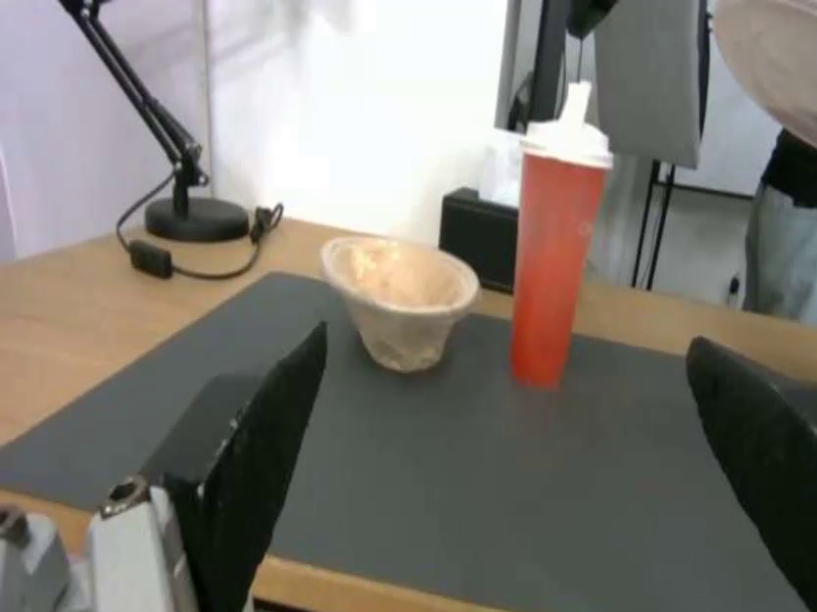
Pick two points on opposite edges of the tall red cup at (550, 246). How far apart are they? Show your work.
True span ≈ 6.5 cm
Edge pixels: (517, 245), (588, 249)
Apparent span = √((588 - 517)² + (249 - 245)²) = 71 px
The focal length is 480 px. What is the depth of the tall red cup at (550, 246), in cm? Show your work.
Depth = focal length × true span / apparent span = 480 × 6.5 / 71 = 43.9 cm
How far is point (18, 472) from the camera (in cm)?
28.0
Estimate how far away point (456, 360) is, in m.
0.50
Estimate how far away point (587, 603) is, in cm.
27.0
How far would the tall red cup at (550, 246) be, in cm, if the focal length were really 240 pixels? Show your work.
Depth = focal length × true span / apparent span = 240 × 6.5 / 71 = 22.0 cm
